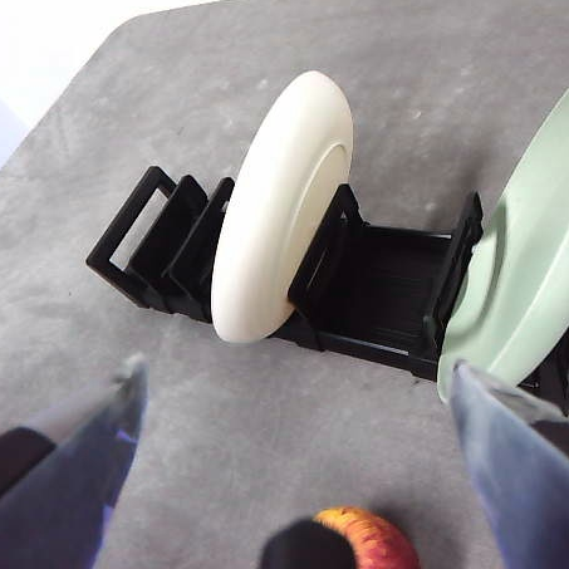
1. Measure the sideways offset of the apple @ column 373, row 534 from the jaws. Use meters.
0.039 meters to the right.
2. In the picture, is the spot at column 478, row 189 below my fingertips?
No.
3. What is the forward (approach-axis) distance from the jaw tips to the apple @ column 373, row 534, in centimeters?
11.2 centimeters.
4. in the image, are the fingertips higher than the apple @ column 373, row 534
Yes.
